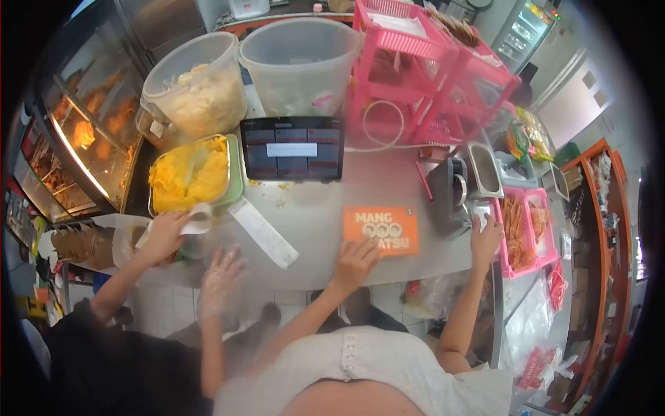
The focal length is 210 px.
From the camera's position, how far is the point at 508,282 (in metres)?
0.476

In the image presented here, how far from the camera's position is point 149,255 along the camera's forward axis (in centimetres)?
32.3

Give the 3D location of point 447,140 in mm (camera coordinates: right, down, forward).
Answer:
(389, -242, 589)

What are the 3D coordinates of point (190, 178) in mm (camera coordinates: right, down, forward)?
(-355, -93, 460)

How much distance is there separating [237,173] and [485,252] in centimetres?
61.0

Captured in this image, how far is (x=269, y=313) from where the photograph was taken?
1.114 meters

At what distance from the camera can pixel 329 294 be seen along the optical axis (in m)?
0.416

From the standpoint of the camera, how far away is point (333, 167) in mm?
525

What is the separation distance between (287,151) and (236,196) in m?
0.174

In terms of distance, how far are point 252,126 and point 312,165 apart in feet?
0.585

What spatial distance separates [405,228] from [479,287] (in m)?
0.214

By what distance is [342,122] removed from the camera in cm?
46.9

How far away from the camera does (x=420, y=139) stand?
21.78 inches

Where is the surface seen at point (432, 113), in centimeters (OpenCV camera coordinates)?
(26.6, -26.1, 45.9)

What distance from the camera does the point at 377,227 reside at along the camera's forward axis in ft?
1.521

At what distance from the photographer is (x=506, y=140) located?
0.528 m

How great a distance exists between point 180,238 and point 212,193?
0.137m

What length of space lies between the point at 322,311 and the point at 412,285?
49.3 cm
